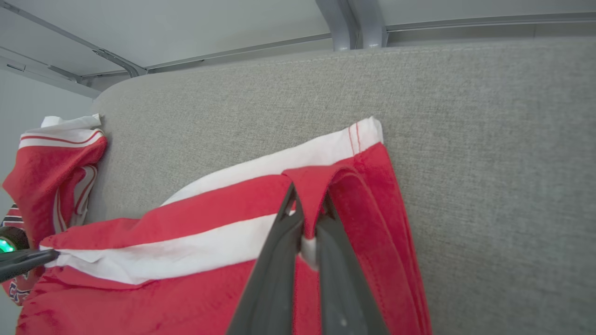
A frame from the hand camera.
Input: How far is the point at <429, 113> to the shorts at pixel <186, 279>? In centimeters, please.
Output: 19.8
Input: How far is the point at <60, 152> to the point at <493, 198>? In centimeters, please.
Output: 44.7
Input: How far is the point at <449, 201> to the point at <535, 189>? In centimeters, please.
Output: 3.7
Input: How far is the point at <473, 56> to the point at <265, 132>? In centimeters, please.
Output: 15.2
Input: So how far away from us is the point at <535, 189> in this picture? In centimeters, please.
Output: 10.5
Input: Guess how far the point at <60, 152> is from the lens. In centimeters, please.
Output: 29.0
